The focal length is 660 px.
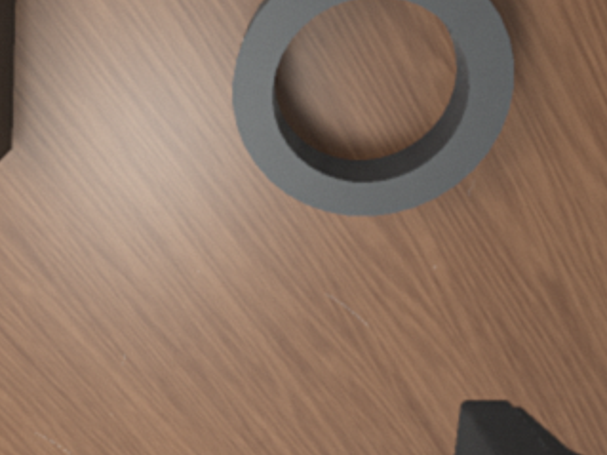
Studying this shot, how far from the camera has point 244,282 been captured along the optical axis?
0.335 m

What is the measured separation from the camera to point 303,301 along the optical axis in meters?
0.341

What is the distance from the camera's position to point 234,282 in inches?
13.21

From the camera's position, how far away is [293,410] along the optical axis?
37.8cm

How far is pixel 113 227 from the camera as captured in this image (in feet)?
1.047

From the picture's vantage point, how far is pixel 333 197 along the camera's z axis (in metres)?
0.285

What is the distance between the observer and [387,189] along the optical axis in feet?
0.930

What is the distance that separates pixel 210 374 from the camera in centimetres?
36.5

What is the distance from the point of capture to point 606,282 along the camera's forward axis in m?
0.336
